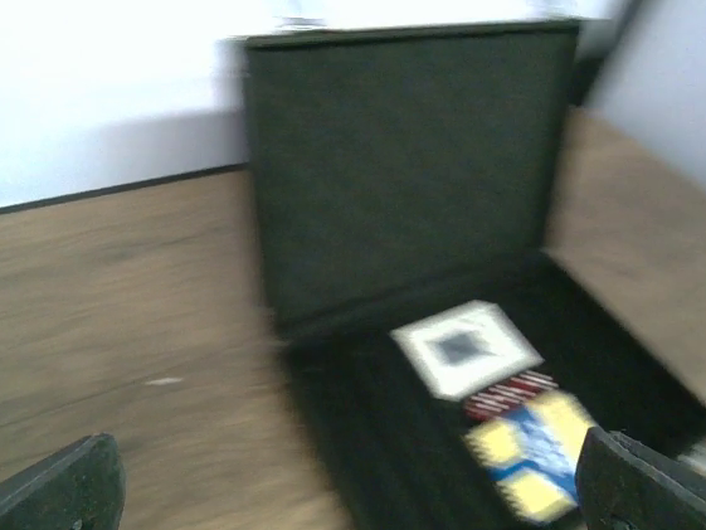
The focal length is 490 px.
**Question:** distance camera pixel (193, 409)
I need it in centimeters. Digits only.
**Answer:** 35.6

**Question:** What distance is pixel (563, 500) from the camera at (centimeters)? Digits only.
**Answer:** 32.0

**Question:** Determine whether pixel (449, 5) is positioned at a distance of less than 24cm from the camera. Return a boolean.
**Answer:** false

